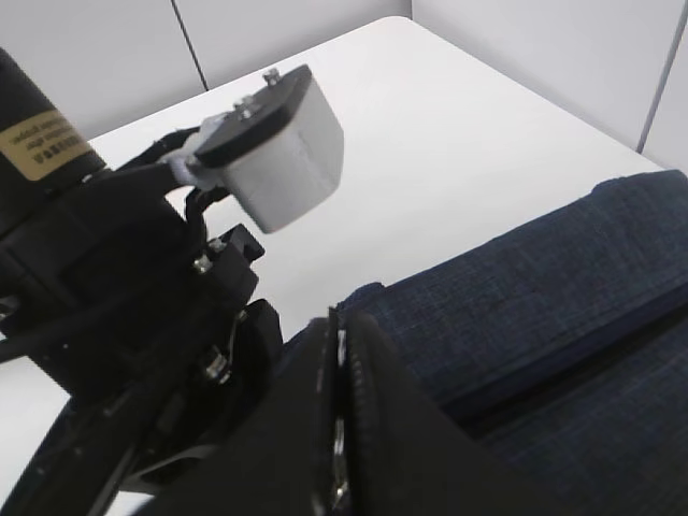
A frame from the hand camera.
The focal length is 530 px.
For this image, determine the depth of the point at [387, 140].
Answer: 56.0cm or so.
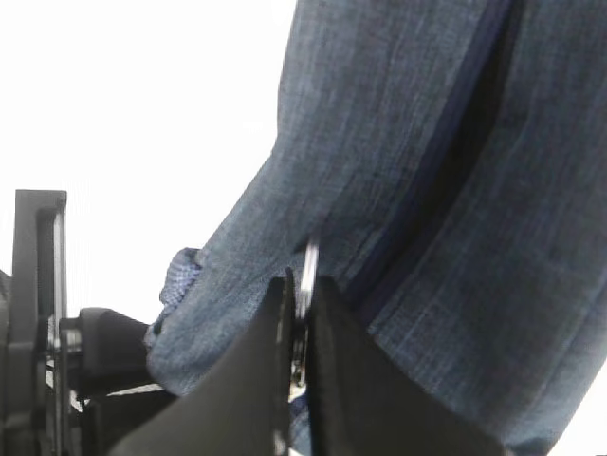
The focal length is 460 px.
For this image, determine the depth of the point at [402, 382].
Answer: 7.4cm or so.
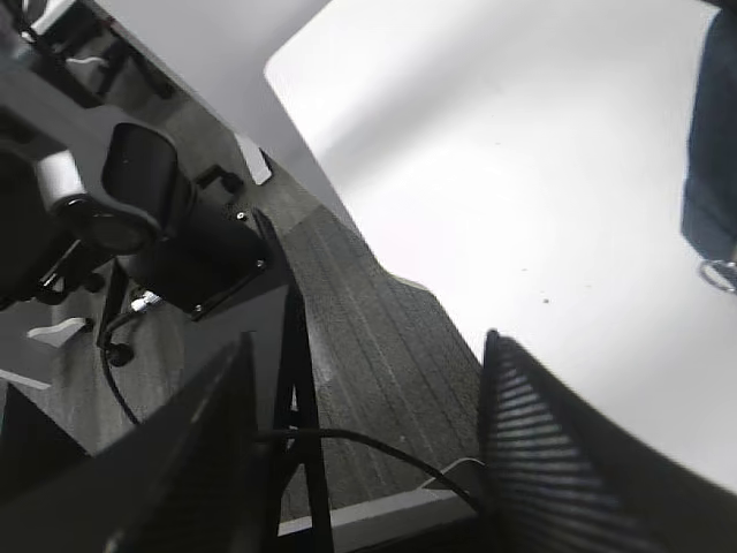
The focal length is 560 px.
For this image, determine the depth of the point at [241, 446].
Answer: 10.7cm or so.
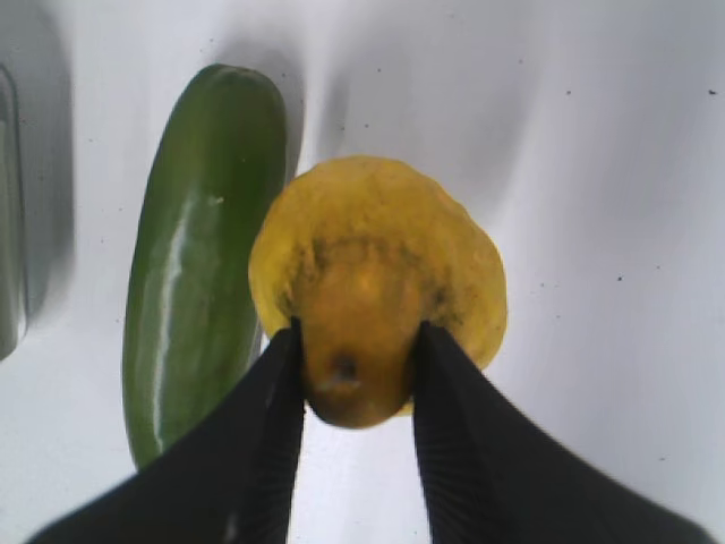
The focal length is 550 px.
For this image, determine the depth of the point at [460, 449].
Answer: 8.1cm or so.
